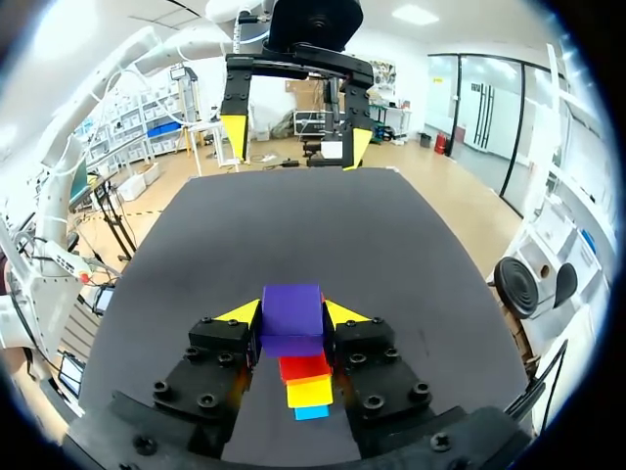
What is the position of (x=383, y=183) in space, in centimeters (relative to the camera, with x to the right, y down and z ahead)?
(23.4, -12.3, 53.1)

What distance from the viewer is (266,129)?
3747 mm

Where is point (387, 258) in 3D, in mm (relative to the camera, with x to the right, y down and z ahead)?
(146, 51, 319)

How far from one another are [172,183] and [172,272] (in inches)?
108.56

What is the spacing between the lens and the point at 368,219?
40.4cm

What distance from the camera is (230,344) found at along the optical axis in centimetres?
6.3

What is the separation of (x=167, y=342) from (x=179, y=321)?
1.43 inches

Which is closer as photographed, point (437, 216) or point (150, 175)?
point (437, 216)

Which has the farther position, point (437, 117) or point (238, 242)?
point (437, 117)

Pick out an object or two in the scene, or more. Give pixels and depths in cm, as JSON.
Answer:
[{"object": "red cubes", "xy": [304, 366], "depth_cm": 11.0}, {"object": "purple cube", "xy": [290, 311], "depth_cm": 8.9}]

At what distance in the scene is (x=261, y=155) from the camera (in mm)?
3061

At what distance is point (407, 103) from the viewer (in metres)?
3.51

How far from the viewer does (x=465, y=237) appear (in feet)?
4.83

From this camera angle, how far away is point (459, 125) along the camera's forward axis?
282.4 cm

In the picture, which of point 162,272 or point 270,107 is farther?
point 270,107

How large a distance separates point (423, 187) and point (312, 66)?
100.77 inches

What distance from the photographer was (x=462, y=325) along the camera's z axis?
0.660 feet

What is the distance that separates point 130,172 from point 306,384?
4011mm
